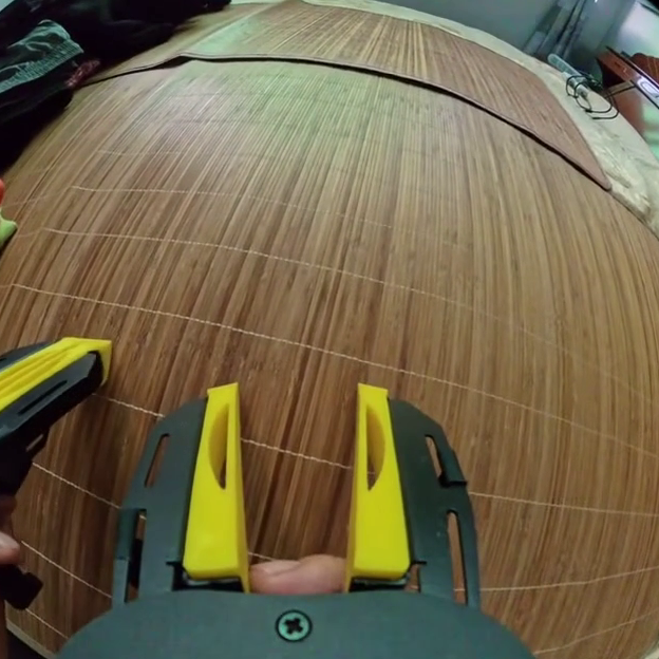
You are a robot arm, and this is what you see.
Based on this photo, what's the distance between the point at <541, 465> and the mat at <384, 237>? In m, please. I get 0.242 metres.
How far are the point at <542, 342> and the point at <459, 395> from each other? In m, please. Around 0.116 metres, point to point.
Say how much deeper the mat at <384, 237> sits than the point at <149, 292>. In m, please. Roughly 0.043 metres farther from the camera.
Need depth of the point at <538, 512> from the camera. In m, please. Its depth is about 0.184 metres.
Check if the point at <344, 515> is closer to camera than the point at <459, 395>. Yes or no? Yes.
Tell me the distance from the viewpoint to the point at <496, 326>. In m, please. About 0.243 metres from the camera.
Of the point at <542, 342> and the point at <541, 465>, which lies nearer to the camera? It looks like the point at <541, 465> is nearer.
How far apart, point to point, are the point at <496, 326> and the point at <538, 512>? In m, please. It comes to 0.166 metres.
